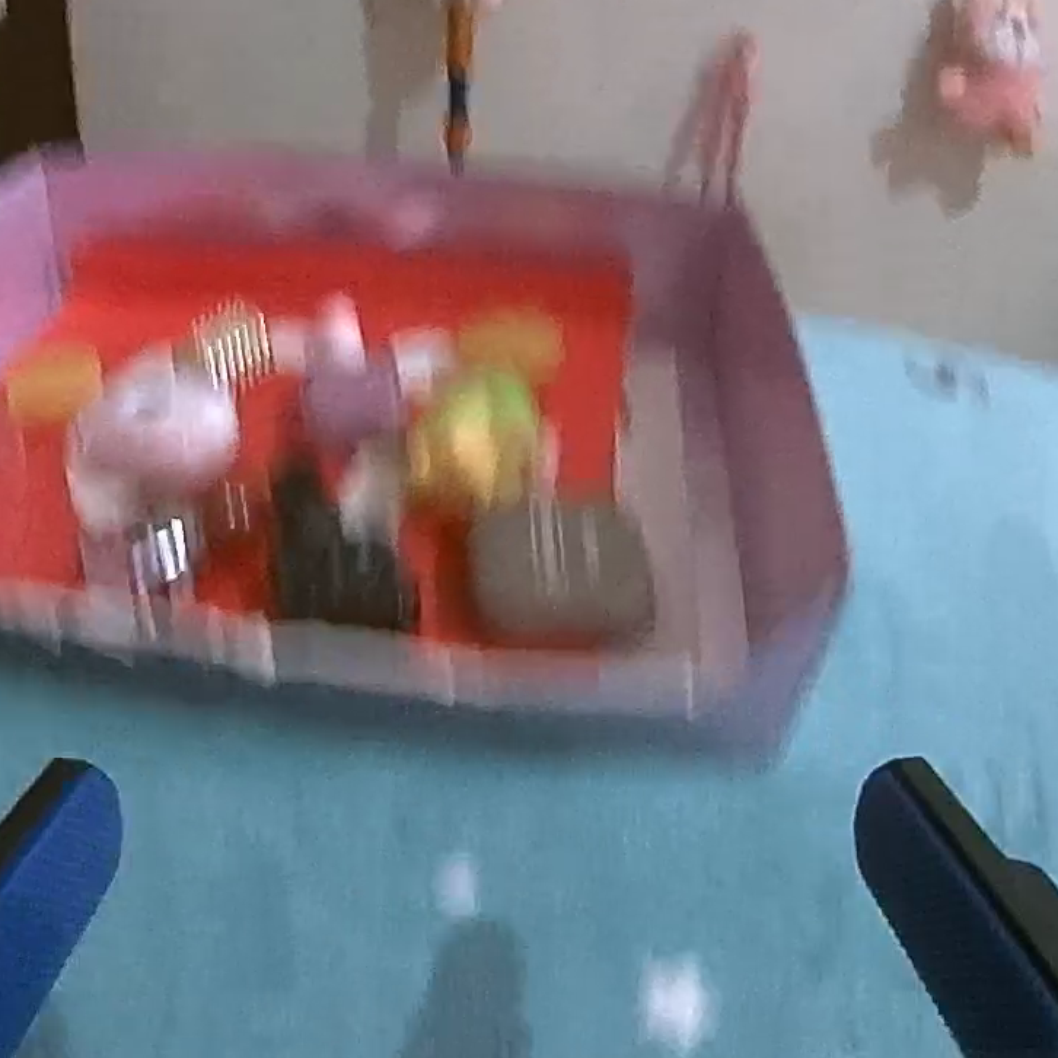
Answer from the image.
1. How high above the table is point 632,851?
0.0 cm
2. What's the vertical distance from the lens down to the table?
17.8 cm
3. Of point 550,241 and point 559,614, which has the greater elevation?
point 550,241
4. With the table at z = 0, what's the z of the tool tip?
6.7 cm
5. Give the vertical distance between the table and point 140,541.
2.7 cm
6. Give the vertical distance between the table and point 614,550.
2.0 cm
